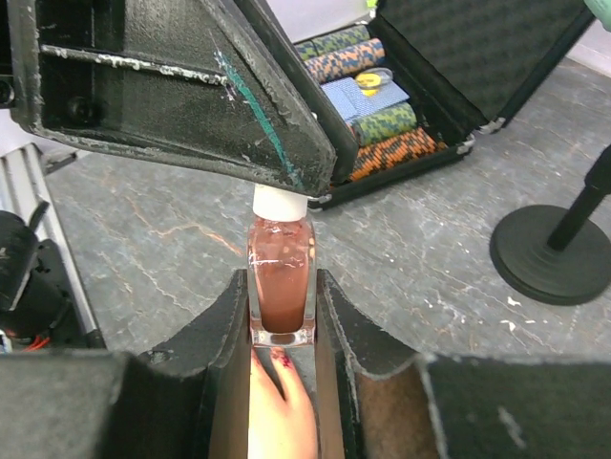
Give the depth of the surface at (x=505, y=111) relative to the camera. Report lengths in inches. Tell me briefly.
Looks like 17.8 inches.
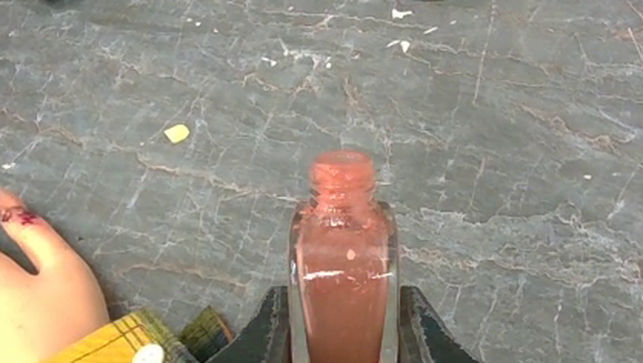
Give the depth of the surface at (x=563, y=271) relative to the camera. Report lengths in inches. Tell me briefly.
Looks like 10.8 inches.
